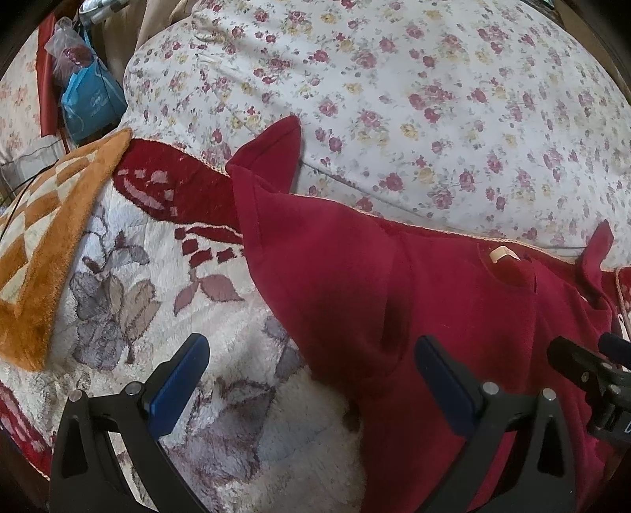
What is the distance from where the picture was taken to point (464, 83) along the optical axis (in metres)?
0.229

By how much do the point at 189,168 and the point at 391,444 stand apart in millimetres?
398

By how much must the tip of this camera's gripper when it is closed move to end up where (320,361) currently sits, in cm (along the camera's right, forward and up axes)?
(0.6, 2.1, -2.9)

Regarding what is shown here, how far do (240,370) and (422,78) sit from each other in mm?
422

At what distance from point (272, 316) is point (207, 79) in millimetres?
426

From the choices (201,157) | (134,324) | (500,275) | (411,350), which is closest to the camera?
(411,350)

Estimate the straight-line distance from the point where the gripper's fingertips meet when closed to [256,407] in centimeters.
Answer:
6.9

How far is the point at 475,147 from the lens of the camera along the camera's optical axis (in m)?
0.262

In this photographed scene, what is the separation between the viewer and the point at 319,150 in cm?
31.7

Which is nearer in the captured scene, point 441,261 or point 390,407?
point 390,407

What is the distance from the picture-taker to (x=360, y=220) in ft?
0.759

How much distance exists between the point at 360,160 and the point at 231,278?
0.230m

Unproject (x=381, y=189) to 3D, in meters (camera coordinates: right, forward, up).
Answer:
(0.097, 0.320, 0.105)

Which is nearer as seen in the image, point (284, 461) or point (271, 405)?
point (284, 461)

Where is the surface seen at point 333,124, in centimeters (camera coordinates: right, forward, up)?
(3.0, 30.1, 19.8)

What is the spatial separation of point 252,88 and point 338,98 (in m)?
0.141

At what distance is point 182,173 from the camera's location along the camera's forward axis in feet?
0.987

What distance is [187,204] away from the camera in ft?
0.969

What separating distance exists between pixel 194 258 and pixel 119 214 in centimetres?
11.6

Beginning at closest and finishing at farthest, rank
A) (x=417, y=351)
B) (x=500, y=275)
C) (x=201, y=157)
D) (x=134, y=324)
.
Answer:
(x=417, y=351), (x=134, y=324), (x=500, y=275), (x=201, y=157)

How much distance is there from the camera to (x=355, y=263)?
189 millimetres

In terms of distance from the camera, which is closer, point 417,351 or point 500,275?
point 417,351

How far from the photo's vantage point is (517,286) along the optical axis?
19.8 cm

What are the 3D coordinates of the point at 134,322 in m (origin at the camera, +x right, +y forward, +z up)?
(-0.181, 0.194, -0.059)

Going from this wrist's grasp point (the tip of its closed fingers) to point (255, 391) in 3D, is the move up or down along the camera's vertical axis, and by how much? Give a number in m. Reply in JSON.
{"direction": "down", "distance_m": 0.050}

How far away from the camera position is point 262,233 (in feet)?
0.653

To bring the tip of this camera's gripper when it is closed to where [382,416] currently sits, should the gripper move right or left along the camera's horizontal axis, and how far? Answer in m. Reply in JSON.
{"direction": "right", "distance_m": 0.043}
